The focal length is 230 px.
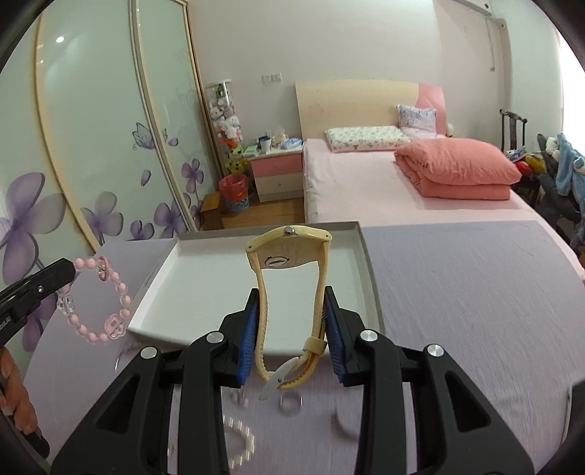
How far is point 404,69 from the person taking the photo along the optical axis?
1485mm

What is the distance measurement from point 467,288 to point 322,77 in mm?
2063

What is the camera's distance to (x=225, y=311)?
275mm

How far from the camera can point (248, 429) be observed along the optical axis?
0.153m

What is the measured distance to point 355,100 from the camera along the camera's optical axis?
1696 mm

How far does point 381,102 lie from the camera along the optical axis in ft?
5.490

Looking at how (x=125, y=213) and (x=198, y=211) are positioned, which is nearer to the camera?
(x=125, y=213)

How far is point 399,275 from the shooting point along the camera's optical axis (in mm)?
281

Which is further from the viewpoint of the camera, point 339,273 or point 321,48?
point 321,48

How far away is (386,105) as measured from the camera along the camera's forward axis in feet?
5.502

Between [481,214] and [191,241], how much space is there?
3.943 ft

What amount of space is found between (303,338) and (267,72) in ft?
7.037

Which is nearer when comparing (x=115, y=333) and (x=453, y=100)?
(x=115, y=333)

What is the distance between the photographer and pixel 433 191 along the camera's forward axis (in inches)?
37.73

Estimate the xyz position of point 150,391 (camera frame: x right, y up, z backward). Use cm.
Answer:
(-4.1, -4.5, -4.4)

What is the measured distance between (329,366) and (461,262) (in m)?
0.253

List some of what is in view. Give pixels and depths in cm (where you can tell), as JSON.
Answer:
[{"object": "lilac table", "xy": [456, 292], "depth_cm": 23.6}, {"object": "small ring", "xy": [290, 403]}, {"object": "tray", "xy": [205, 288], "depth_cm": 31.0}, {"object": "cream wristwatch", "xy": [289, 256], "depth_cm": 12.3}, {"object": "flowered wardrobe", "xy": [91, 164]}, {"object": "white bead bracelet", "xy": [241, 439]}]

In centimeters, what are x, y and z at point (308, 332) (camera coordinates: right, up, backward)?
(1.8, -10.6, -23.7)
